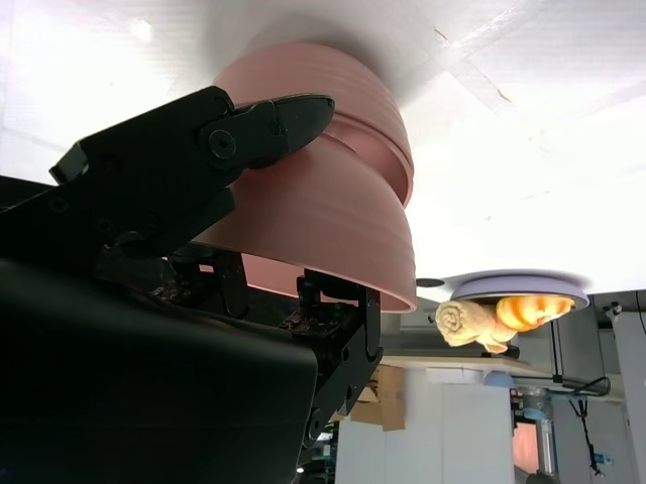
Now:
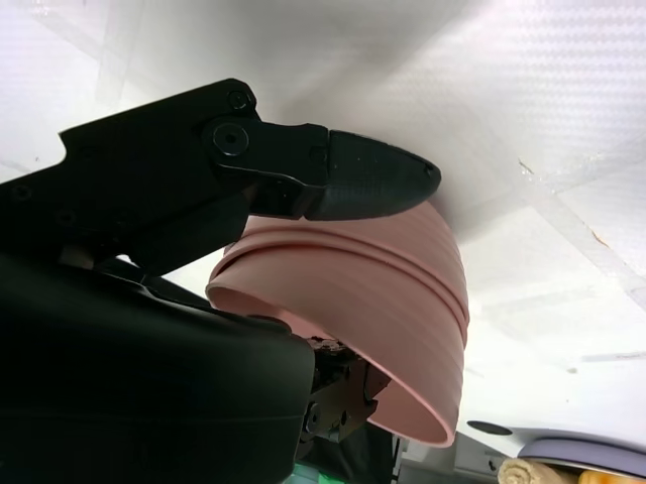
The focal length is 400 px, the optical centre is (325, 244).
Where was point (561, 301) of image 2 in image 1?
[477, 157]
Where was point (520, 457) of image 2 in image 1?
[451, 299]
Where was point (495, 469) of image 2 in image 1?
[433, 321]
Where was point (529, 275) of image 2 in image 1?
[449, 137]
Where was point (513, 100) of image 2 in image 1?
out of view
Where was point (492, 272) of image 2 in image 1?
[418, 138]
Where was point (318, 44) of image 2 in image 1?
out of view
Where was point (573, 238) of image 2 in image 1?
[483, 97]
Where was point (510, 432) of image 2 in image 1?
[442, 282]
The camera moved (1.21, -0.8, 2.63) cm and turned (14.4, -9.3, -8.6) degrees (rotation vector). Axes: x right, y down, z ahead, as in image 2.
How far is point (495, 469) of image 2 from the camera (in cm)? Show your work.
Same point in image 1: (433, 321)
Lens distortion: small
Without the rotation = (433, 321) rotated by (-14.4, 9.3, 8.6) degrees = (497, 465)
Parallax in y = 465 - 469 = -4 px, too small to triangulate
Depth by eye ≈ 151.1 cm
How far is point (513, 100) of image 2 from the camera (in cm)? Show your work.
Same point in image 1: out of view, so can't triangulate
Depth by eye ≈ 14.8 cm
